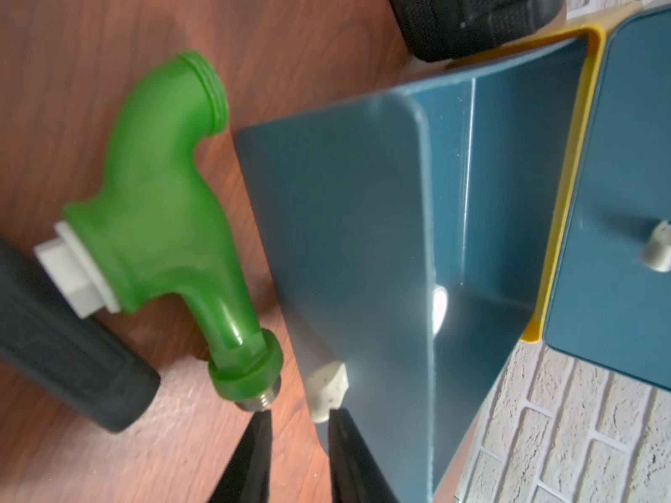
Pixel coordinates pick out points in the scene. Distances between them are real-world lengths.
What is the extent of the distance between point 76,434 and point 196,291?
5.5 cm

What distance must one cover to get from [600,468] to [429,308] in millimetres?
686

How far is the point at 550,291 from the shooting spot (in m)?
0.207

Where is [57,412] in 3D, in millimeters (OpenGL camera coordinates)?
(-80, -43, -71)

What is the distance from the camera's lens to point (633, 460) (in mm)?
498

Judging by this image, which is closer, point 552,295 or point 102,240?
point 102,240

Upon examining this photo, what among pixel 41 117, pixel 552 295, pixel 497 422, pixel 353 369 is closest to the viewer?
pixel 41 117

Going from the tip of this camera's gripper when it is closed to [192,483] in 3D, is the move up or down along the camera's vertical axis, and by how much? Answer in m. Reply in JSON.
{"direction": "down", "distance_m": 0.038}

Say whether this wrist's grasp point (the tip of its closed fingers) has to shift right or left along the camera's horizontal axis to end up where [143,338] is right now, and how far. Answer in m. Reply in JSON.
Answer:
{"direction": "left", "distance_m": 0.052}

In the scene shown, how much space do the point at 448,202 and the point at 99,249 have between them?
0.722ft

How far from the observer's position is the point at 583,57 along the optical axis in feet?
0.549

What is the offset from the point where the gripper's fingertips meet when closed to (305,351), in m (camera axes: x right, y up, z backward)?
(-0.003, 0.011, -0.031)

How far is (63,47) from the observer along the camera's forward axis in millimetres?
61

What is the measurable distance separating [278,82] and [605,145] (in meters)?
0.165

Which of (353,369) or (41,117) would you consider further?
(353,369)

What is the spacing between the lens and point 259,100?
10.2cm

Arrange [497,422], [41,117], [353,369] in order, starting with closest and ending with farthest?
[41,117], [353,369], [497,422]

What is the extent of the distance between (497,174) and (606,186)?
6.4cm

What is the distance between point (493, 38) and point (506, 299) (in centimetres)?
18.8

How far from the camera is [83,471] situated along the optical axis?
0.078 metres

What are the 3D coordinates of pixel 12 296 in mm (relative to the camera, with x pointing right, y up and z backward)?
(-76, -10, -58)

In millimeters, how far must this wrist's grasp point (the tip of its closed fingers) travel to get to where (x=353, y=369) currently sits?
23

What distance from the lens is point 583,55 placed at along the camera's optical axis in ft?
0.546

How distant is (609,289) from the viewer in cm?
18.6

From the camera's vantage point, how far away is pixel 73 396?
0.222ft

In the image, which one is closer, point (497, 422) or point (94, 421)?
point (94, 421)

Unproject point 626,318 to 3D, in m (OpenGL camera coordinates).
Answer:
(0.170, -0.037, -0.186)
